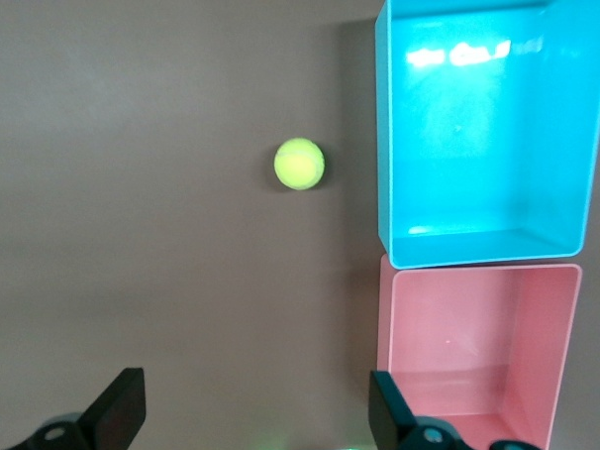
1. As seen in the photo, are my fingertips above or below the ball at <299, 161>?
Below
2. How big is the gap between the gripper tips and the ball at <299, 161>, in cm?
Around 35.7 cm
